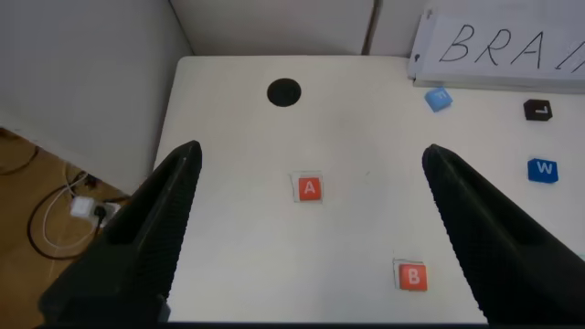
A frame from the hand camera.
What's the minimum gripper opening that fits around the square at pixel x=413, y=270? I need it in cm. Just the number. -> 3.3
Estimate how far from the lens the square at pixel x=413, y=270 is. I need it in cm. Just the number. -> 37.4
